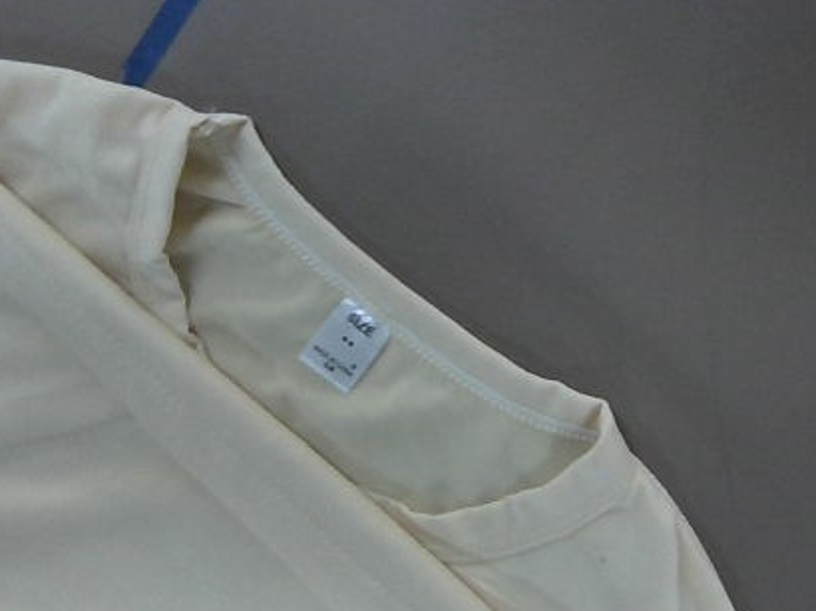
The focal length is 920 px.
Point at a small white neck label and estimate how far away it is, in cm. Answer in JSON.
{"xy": [349, 341], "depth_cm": 30.6}
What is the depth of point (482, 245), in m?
0.304
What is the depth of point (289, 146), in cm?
31.1
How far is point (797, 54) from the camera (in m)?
0.287
